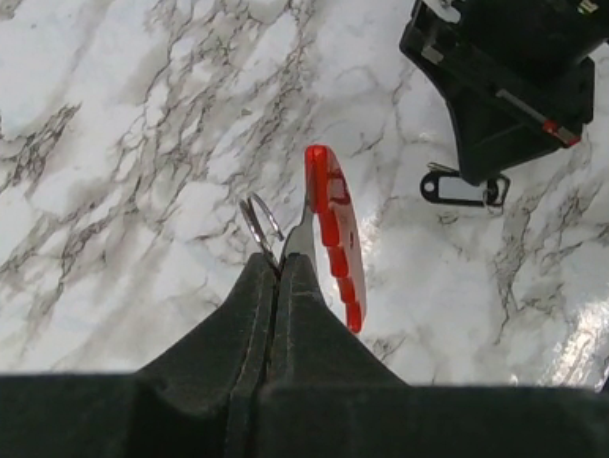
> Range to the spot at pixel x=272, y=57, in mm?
431 mm
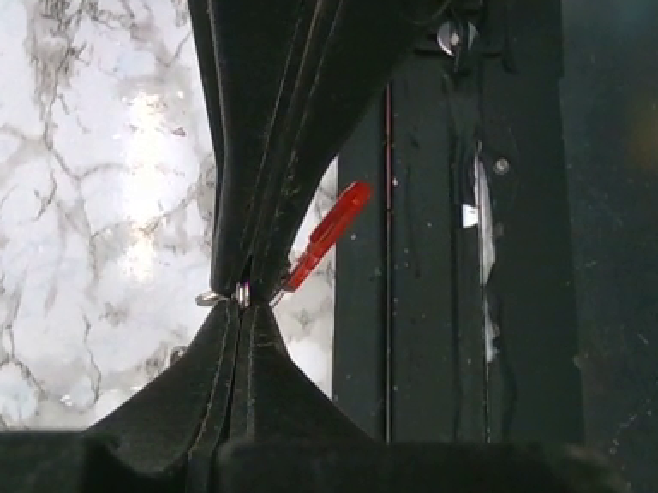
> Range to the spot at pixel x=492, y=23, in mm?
494 mm
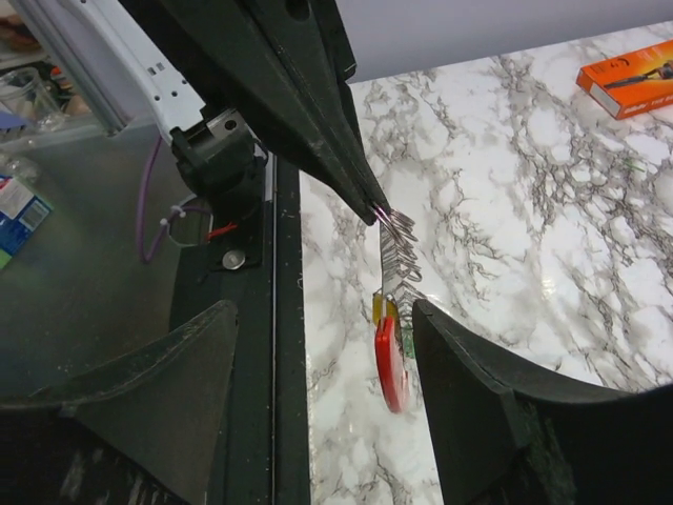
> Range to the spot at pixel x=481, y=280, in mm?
453 mm
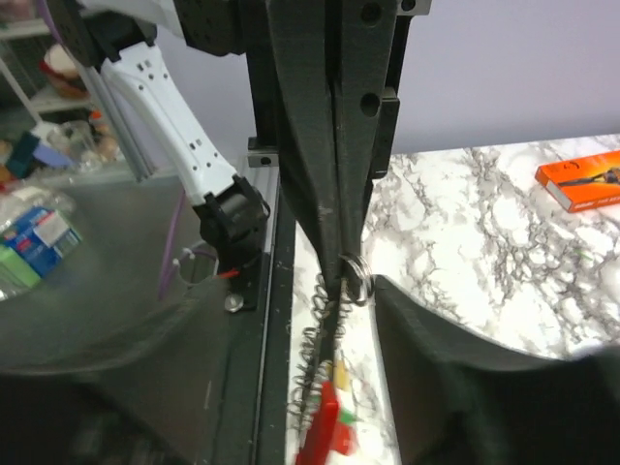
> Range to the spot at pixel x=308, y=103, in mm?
152 mm
